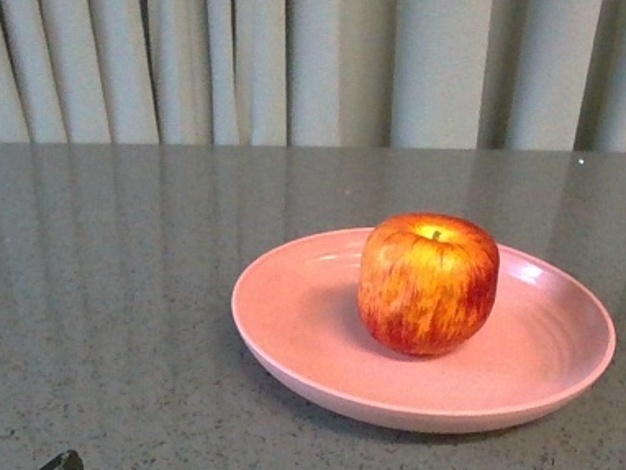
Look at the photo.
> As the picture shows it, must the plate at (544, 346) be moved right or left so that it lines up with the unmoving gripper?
left
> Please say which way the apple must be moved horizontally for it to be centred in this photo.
left
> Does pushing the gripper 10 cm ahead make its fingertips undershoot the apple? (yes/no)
Yes
